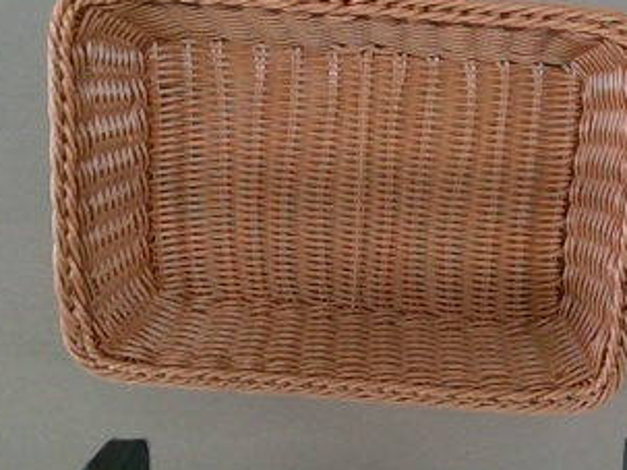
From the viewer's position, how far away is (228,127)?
0.518 metres

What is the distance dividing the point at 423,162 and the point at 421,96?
4.2cm

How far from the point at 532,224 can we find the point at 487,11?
15.1 centimetres

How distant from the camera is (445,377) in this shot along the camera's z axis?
19.40 inches

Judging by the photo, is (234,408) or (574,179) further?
(234,408)

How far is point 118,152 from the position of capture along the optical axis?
0.509 meters

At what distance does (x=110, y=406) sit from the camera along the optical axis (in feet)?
1.944

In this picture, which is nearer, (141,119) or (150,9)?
(150,9)

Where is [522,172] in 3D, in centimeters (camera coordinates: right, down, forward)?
(13.2, -3.9, 49.7)

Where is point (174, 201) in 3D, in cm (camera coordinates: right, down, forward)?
(-8.7, -2.2, 53.7)

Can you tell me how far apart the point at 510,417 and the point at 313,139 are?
0.763 ft

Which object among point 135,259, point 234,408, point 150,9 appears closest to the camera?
point 150,9

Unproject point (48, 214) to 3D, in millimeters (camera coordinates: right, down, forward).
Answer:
(-171, -15, 558)

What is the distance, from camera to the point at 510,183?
0.500 m

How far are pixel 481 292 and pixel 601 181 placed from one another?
0.363 feet

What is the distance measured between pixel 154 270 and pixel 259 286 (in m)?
0.070

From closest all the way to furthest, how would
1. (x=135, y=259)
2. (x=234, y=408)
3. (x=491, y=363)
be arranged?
(x=491, y=363) < (x=135, y=259) < (x=234, y=408)

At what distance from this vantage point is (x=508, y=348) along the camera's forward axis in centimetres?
51.0

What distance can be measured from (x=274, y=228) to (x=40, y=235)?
0.156 metres

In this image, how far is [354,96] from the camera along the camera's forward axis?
499 millimetres

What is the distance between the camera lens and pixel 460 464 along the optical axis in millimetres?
567

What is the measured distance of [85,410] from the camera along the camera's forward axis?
59.7 cm
